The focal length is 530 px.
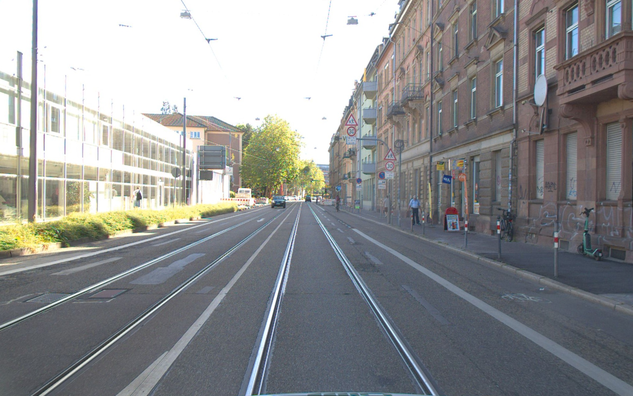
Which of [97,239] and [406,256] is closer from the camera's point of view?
[406,256]

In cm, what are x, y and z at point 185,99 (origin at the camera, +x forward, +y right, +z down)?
(5316, -1358, -904)

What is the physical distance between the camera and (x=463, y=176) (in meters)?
25.3

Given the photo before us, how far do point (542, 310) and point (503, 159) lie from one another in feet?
45.3

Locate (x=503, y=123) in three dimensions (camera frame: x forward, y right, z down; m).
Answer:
(20.92, 7.13, -2.67)

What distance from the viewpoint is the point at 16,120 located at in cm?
2279

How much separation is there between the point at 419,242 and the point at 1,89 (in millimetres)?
17590

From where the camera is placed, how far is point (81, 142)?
94.6ft

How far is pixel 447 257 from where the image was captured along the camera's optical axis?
1471 cm

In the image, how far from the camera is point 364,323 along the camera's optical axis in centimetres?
662

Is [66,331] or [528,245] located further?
[528,245]

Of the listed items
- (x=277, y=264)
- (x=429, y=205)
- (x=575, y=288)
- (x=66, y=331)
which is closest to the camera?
(x=66, y=331)

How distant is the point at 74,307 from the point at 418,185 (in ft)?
101

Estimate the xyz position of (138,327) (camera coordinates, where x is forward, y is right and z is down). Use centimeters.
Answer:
(614, -211, 146)

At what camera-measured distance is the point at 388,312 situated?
287 inches

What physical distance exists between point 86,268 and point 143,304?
4163mm

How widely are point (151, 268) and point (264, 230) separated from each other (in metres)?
12.7

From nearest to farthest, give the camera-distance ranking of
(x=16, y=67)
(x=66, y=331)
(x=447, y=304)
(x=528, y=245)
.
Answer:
(x=66, y=331), (x=447, y=304), (x=528, y=245), (x=16, y=67)

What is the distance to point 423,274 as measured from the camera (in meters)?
11.1

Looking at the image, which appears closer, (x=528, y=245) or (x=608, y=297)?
(x=608, y=297)

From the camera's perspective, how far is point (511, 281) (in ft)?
34.3

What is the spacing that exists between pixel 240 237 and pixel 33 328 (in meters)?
13.7

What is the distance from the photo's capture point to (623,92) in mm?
11686
